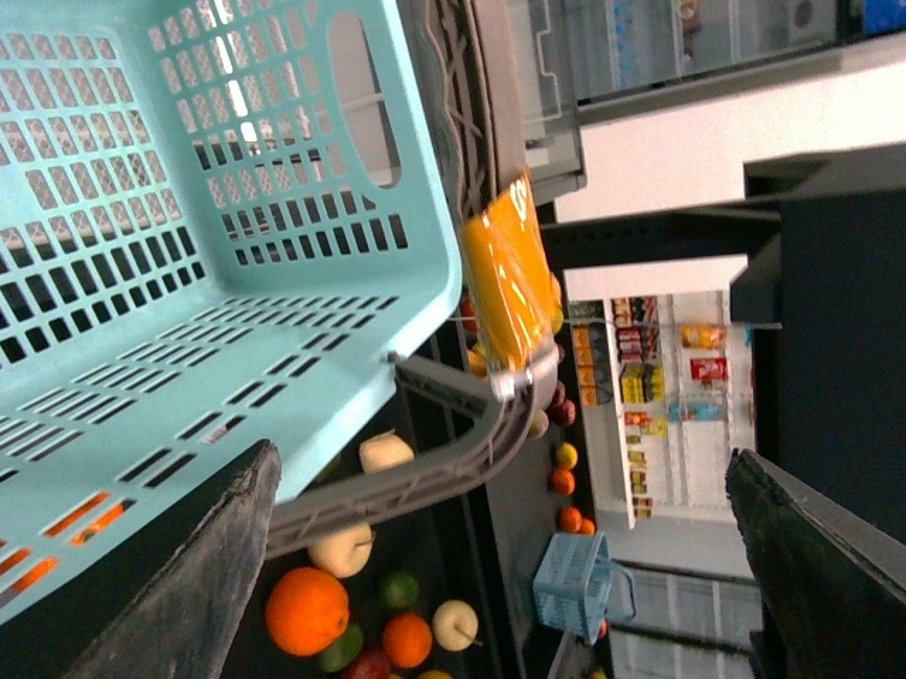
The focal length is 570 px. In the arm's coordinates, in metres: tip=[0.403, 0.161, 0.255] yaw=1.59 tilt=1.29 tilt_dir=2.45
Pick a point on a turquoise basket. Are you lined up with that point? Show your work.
Turquoise basket: pixel (171, 212)
Spot straight below the gripper: left of the image
Gap right in the image ~ 0.152 m
Gap up in the image ~ 0.193 m
Image right, in the arm's axes = (cos(yaw), sin(yaw)) = (cos(1.59), sin(1.59)) = (-0.019, 1.000)
Image up, in the arm's axes = (-sin(yaw), cos(yaw)) = (-1.000, -0.019)
Move = gap right * image right + gap up * image up = 0.152 * (-0.019, 1.000) + 0.193 * (-1.000, -0.019) = (-0.196, 0.148) m
New position = tip + move = (0.403, 0.161) + (-0.196, 0.148) = (0.207, 0.309) m
Length of the move = sqrt((-0.196)**2 + 0.148**2) = 0.246 m
Lined up (within 0.02 m)? 0.246 >= 0.02, so no
